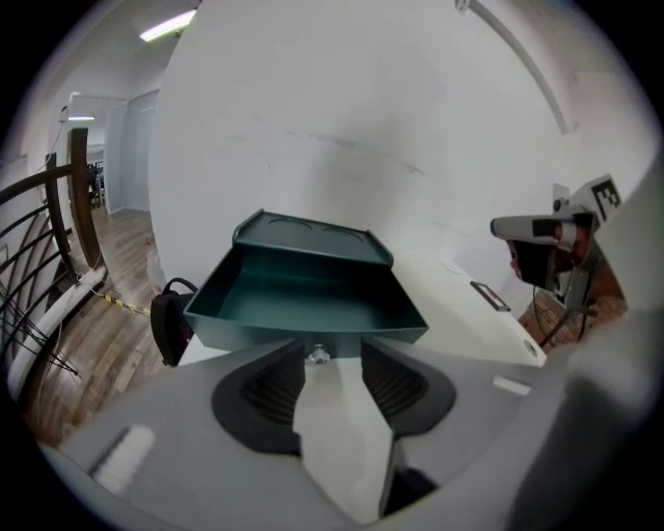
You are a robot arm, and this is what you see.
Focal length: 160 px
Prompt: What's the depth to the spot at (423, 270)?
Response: 460mm, roughly.

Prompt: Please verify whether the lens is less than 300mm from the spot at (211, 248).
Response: No

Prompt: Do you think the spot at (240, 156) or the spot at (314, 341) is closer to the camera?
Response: Closer: the spot at (314, 341)

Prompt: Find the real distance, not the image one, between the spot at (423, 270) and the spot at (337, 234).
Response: 332mm

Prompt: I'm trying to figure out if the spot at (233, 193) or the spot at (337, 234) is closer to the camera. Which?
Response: Closer: the spot at (337, 234)

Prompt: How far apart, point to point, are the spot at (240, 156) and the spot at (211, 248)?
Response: Looks like 347mm.

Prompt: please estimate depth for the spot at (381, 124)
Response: 364mm, roughly.

